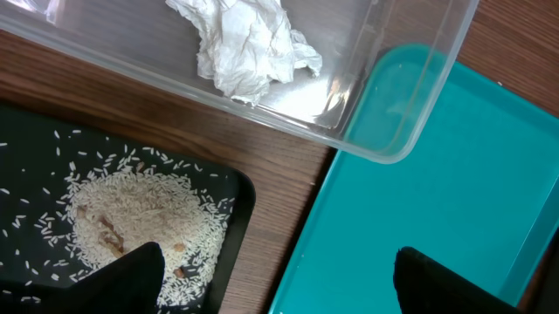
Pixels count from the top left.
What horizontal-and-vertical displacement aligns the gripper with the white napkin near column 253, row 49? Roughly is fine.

left 0.02 m, then up 0.05 m

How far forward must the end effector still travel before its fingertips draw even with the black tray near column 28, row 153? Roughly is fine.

roughly 0.13 m

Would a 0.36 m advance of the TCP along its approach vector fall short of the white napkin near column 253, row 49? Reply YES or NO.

NO

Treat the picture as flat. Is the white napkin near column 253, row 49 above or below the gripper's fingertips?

above

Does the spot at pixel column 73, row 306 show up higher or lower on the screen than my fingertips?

lower

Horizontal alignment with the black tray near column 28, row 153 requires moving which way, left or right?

left

